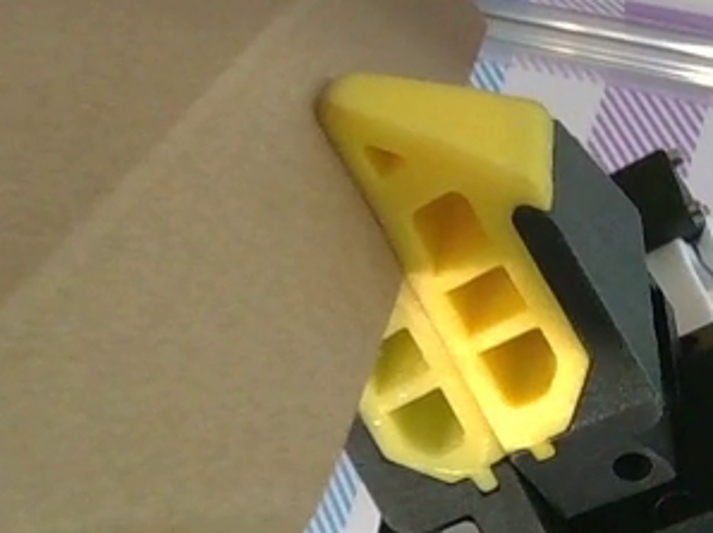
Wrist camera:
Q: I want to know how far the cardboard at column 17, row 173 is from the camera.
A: 9.3 cm
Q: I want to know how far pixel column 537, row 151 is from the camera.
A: 14.0 cm
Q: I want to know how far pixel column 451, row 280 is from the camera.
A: 14.1 cm
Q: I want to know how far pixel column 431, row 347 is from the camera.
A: 14.5 cm
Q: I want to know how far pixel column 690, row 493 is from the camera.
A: 14.2 cm
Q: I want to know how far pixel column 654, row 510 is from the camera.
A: 14.3 cm
